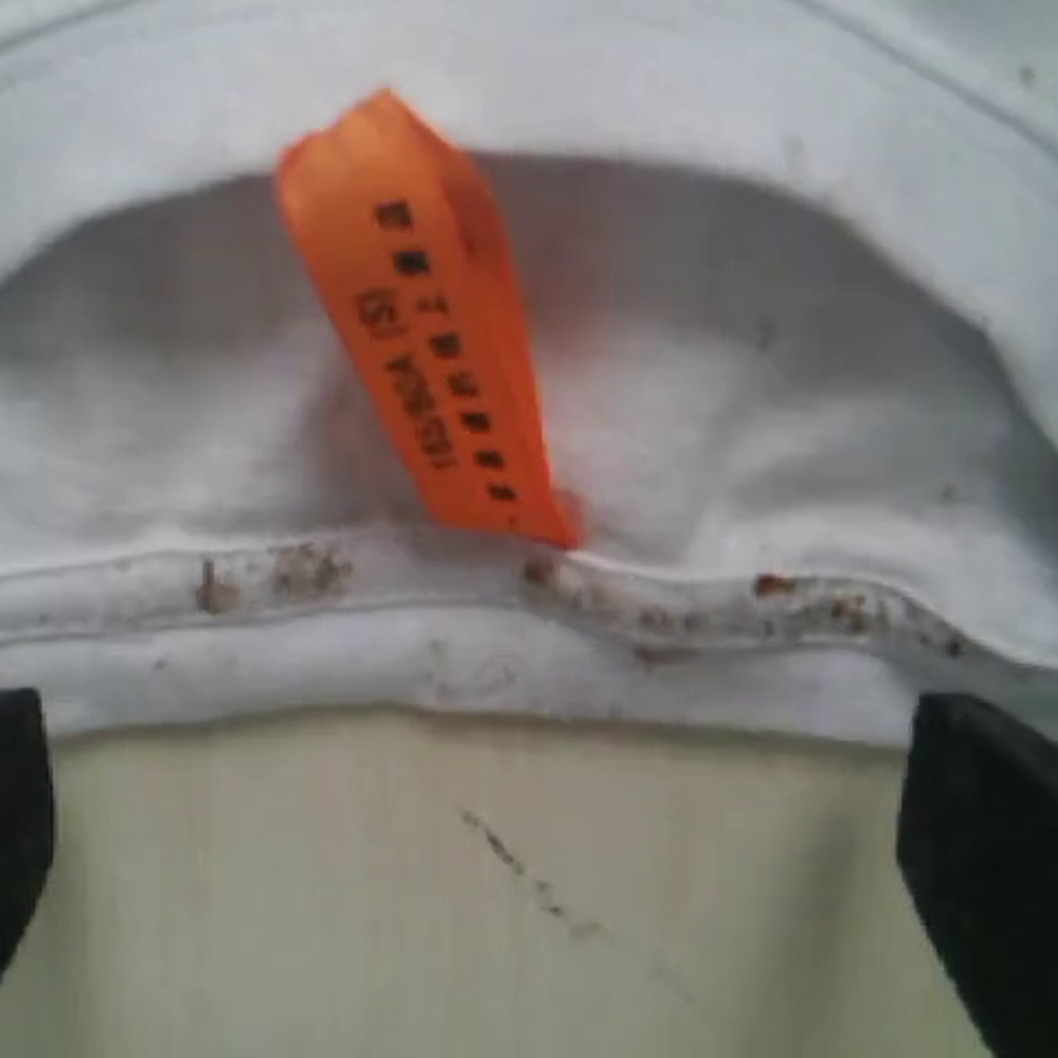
- Can you estimate how wide the orange tag actually is?
- 0.7 in.
- Quick one: depth of the orange tag?
- 4.0 in.
- What's the camera's distance to the collar?
- 5.0 in.
